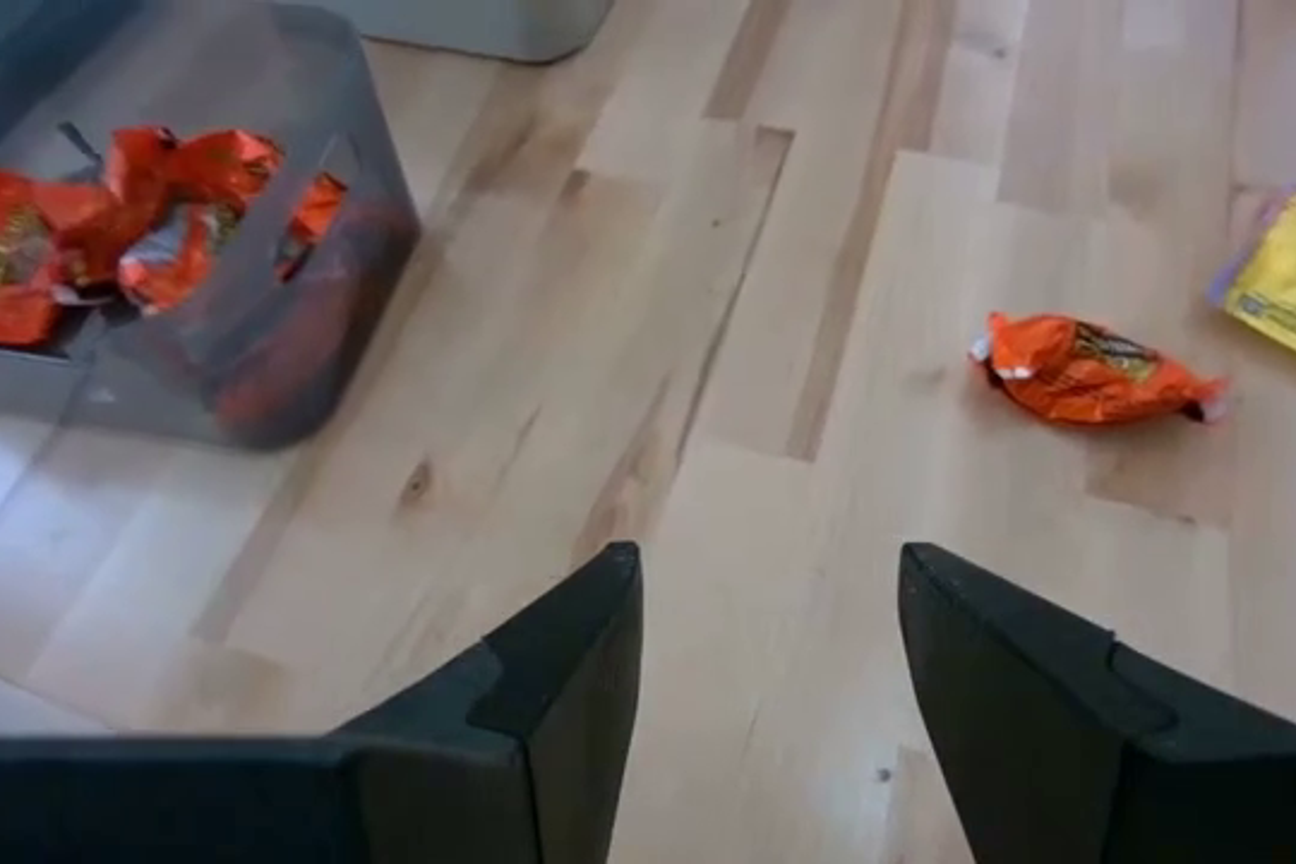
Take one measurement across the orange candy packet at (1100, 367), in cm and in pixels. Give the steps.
Real size ≈ 3.2 cm
Endpoints: (1085, 424), (1110, 332)
Size in pixels = √((1110 − 1085)² + (424 − 332)²) = 95 px
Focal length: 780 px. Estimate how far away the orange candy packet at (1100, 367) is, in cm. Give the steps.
Distance = focal length × real size / size in pixels = 780 × 3.2 / 95 = 26.3 cm
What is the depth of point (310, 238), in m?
0.252
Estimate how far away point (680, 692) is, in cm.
22.8
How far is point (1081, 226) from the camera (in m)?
0.304
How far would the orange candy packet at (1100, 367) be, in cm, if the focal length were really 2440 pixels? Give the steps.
Distance = focal length × real size / size in pixels = 2440 × 3.2 / 95 = 82.2 cm
